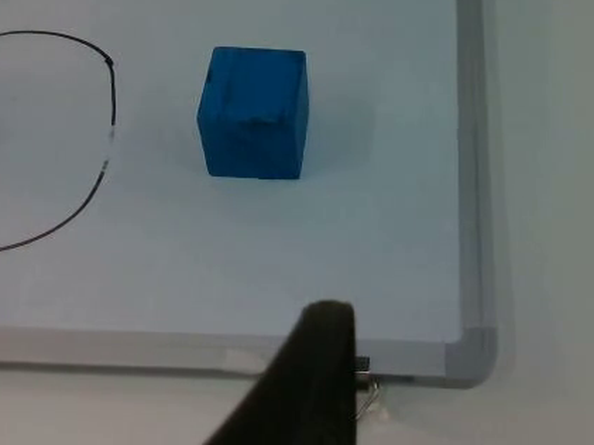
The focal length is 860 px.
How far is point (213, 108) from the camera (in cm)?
42.7
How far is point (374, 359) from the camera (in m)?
0.398
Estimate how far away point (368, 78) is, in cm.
51.1
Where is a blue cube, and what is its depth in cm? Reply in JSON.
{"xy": [254, 105], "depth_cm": 42.9}
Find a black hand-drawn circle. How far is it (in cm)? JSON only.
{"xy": [6, 34], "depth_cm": 53.5}
